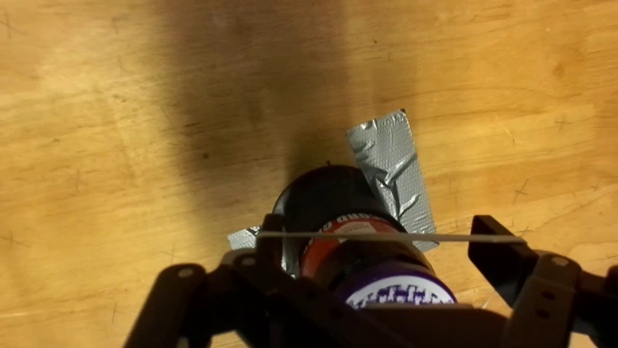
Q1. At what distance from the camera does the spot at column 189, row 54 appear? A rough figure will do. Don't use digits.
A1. twenty-four centimetres

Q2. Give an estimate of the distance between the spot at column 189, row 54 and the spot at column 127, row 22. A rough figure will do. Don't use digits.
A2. four centimetres

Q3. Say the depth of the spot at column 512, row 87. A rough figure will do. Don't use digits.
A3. twenty-eight centimetres

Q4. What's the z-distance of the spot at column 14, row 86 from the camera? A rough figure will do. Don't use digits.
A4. twenty-three centimetres

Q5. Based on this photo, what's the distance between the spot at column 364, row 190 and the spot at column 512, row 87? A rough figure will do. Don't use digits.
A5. fifteen centimetres

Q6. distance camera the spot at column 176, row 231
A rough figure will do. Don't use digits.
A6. twenty-seven centimetres

